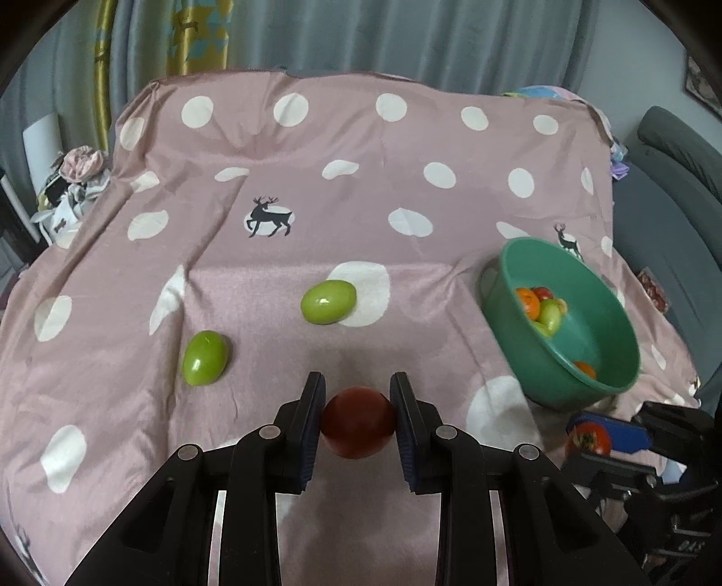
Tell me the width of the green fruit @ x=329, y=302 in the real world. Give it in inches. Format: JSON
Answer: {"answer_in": 1.9}
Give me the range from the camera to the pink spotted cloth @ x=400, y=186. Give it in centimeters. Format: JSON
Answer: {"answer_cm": 45.0}
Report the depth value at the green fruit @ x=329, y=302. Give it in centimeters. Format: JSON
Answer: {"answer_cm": 23.4}
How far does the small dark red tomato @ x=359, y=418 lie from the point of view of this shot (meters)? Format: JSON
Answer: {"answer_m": 0.096}
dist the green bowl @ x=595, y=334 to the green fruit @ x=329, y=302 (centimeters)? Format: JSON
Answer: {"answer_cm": 33.8}
